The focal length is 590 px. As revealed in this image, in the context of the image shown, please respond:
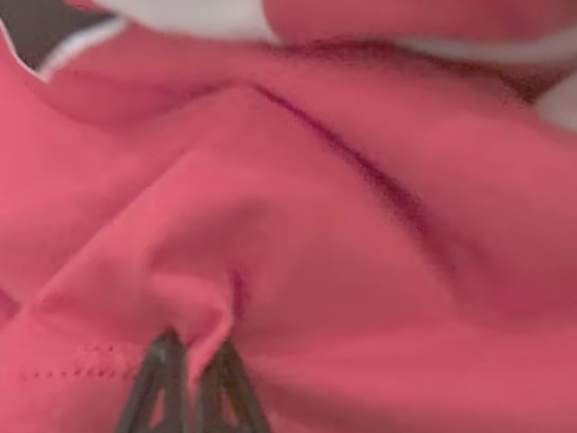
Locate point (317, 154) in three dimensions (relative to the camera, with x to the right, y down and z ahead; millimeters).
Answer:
(4, -10, 100)

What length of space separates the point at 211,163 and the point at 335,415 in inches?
1.85

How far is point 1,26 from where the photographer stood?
13.1cm

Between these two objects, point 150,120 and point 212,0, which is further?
point 150,120

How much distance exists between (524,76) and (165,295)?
0.237ft

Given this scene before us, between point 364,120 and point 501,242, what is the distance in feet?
0.092

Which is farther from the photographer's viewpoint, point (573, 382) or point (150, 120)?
point (150, 120)

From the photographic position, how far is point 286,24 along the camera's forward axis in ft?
0.313

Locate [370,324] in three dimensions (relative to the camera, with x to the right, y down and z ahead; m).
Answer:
(0.014, 0.018, 0.101)

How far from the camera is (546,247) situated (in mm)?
94

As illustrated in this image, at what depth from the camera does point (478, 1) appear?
0.090m

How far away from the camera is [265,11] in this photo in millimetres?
94

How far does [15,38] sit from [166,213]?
0.061 metres

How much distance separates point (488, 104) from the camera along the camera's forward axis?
0.100 meters

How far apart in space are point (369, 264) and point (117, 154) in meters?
0.054

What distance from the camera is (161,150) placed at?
0.110 m

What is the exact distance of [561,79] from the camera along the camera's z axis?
11.6cm

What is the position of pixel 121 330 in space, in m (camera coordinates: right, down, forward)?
(-0.028, 0.019, 0.097)

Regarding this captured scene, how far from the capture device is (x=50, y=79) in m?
0.123

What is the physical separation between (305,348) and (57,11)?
0.262 feet
